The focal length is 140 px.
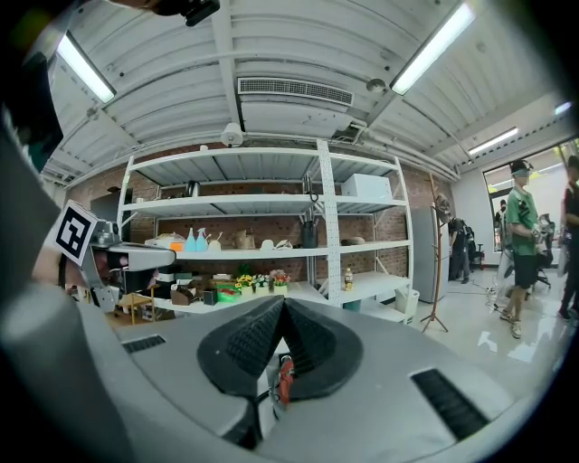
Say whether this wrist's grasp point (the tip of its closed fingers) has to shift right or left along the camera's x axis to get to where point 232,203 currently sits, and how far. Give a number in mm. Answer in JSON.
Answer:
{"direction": "left", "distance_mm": 459}

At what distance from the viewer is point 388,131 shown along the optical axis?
1.730 m

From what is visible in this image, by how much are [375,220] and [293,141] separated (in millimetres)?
1631

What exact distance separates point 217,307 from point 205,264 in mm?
763

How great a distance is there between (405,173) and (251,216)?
2.997 m

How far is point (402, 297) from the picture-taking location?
1.214 meters

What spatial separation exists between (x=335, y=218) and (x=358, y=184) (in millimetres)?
475

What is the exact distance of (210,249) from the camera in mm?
989

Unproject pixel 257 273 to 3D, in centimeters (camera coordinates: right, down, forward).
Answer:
(-34.5, 51.0, 155.7)

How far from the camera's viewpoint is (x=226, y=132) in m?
1.012

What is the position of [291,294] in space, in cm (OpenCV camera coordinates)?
(4.8, 58.1, 117.4)

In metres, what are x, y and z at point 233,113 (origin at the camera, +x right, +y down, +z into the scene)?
(-0.647, -1.442, 1.314)

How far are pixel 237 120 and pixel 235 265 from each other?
6.050 feet

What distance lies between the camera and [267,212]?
1535mm

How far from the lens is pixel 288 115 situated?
1324 millimetres

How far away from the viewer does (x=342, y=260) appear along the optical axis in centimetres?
172.0

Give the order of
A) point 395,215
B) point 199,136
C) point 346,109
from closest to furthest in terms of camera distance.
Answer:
point 346,109
point 199,136
point 395,215

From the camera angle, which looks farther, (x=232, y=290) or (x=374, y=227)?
(x=374, y=227)

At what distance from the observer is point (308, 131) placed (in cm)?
160.1

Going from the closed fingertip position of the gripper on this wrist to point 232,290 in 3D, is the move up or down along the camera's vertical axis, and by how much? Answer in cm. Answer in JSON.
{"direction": "down", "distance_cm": 48.5}

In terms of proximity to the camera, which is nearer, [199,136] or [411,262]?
[411,262]

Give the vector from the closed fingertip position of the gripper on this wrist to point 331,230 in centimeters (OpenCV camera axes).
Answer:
(35.7, -5.6, 92.5)

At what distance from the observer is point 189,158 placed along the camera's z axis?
943 millimetres

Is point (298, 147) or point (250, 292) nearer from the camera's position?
point (250, 292)

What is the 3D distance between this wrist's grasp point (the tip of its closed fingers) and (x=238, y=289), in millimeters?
1224

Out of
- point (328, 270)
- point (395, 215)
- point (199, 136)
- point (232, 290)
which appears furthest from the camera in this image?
point (395, 215)

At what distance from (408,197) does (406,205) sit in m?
1.360
